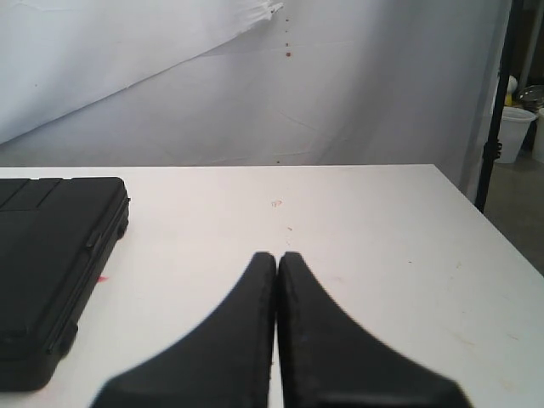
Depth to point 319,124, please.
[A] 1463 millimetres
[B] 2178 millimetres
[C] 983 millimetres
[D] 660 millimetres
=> C
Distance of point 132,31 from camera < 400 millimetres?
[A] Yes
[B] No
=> B
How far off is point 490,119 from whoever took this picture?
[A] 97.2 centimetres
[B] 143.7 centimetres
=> A
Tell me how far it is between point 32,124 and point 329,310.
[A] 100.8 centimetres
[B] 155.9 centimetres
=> A
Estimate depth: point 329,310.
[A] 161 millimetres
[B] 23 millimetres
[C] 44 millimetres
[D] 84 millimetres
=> D
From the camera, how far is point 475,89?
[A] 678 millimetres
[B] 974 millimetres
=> B
